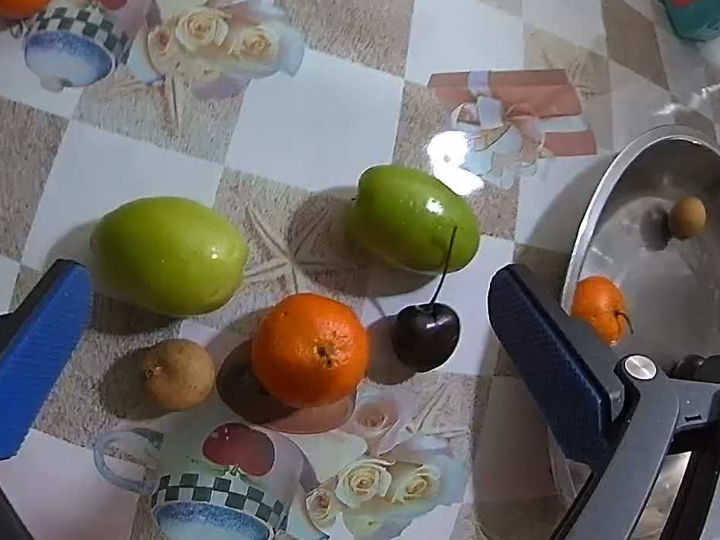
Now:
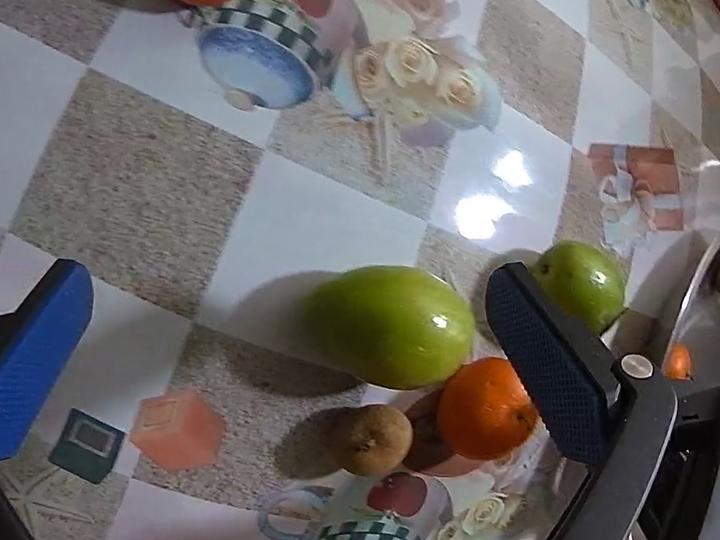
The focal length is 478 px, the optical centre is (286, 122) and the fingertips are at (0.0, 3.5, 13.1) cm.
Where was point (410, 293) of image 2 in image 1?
[165, 218]
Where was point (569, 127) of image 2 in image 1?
[398, 61]
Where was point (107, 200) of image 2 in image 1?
out of view
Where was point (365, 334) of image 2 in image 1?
[132, 261]
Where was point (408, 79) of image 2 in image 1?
[198, 43]
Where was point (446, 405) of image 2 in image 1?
[256, 346]
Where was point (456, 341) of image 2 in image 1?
[221, 263]
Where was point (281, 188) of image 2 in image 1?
[83, 148]
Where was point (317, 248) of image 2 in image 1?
[115, 195]
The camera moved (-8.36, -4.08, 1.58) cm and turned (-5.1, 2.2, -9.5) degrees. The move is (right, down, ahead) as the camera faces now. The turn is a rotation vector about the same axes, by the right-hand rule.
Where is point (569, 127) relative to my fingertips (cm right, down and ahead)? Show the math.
Same point in image 1: (398, 61)
Lens distortion: too large to triangulate
Depth ≈ 19.5 cm
Right of the camera ≈ 13.2 cm
Down from the camera ≈ 0.2 cm
From the fingertips = (right, down, depth) - fingertips = (13.2, 0.2, 19.5) - (0.0, 3.5, 13.1) = (13.2, -3.3, 6.4) cm
Between the fingers? no
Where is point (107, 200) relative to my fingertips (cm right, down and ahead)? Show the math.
Same point in image 1: out of view, so can't triangulate
Depth ≈ 14.1 cm
Right of the camera ≈ -5.6 cm
Down from the camera ≈ 2.4 cm
From the fingertips = (right, down, depth) - fingertips = (-5.6, 2.4, 14.1) - (0.0, 3.5, 13.1) = (-5.6, -1.1, 1.0) cm
Between the fingers? no
